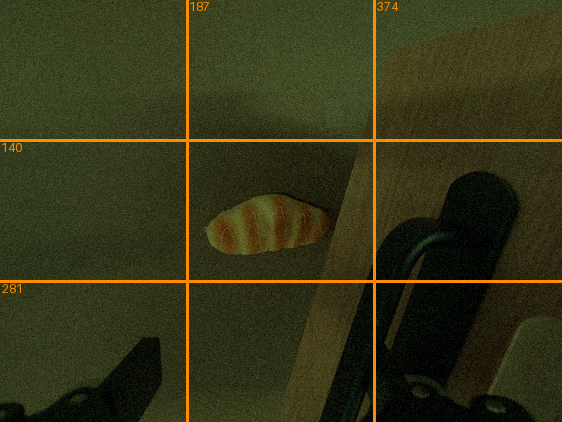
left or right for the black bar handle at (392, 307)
Right, I think.
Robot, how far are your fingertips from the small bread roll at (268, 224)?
About 18.8 cm.
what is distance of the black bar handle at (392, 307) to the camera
Estimated at 11.8 cm.
